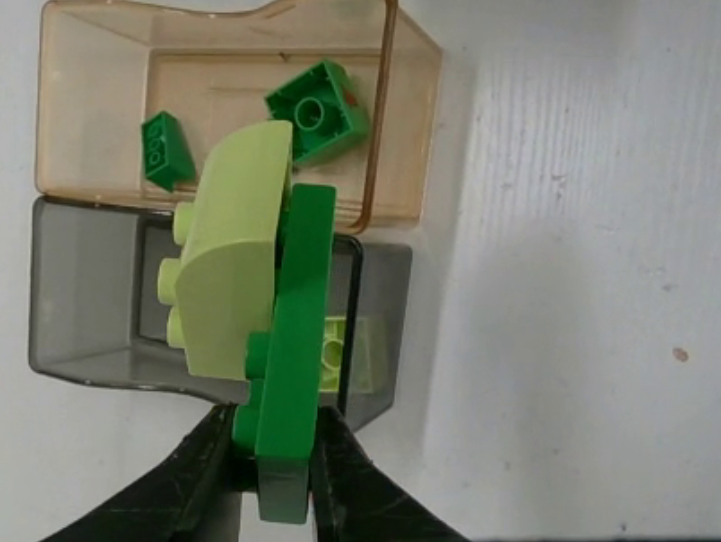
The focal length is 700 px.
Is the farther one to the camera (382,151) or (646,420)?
(646,420)

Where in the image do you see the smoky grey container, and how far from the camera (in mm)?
[81,307], 329 mm

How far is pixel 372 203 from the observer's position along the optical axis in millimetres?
238

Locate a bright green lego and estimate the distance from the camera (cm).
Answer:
[293, 352], 12.2 cm

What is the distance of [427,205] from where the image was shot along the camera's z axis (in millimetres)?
299

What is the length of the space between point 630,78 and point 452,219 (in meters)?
0.081

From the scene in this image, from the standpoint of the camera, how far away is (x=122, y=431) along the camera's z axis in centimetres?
37.0

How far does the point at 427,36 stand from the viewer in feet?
0.914

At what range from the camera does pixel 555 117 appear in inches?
10.93

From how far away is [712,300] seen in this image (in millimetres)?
258

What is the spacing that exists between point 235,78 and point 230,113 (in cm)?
1.6

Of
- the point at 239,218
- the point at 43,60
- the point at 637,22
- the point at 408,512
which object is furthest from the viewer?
the point at 43,60

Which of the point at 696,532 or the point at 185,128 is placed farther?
the point at 185,128

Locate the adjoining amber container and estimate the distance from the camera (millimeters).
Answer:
(99, 47), 319 millimeters

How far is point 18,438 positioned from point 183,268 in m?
0.345

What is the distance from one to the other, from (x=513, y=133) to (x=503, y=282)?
5.8 centimetres

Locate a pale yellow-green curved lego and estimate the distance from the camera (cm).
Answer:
[225,273], 12.6 cm

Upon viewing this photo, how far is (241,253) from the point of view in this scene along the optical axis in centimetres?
12.3

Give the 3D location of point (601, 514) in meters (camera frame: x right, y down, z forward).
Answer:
(0.094, 0.095, 0.274)

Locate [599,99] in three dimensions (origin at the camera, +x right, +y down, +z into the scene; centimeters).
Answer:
(8.7, -6.2, 27.1)

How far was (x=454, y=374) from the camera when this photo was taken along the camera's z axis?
0.970ft
